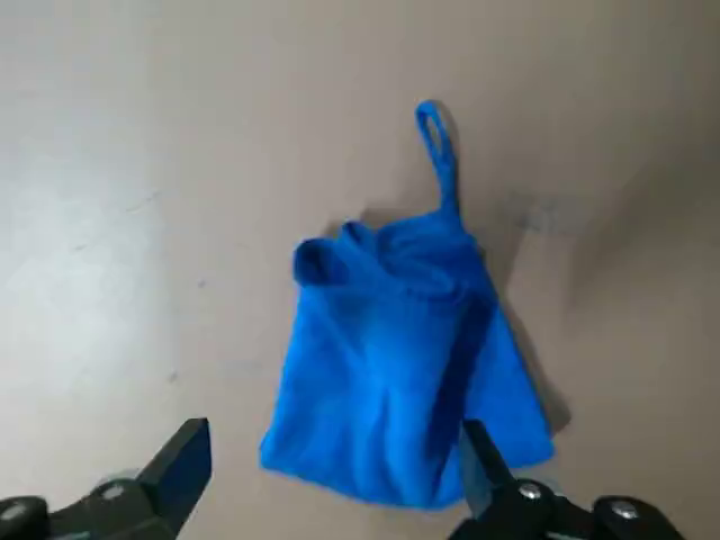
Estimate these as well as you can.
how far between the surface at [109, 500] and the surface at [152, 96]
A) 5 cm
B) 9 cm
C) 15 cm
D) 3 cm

C)

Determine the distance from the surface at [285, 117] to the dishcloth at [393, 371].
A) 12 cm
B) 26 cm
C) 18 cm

A)

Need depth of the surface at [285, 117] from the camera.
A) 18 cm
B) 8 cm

A)

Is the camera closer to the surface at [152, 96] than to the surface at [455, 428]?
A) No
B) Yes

B)

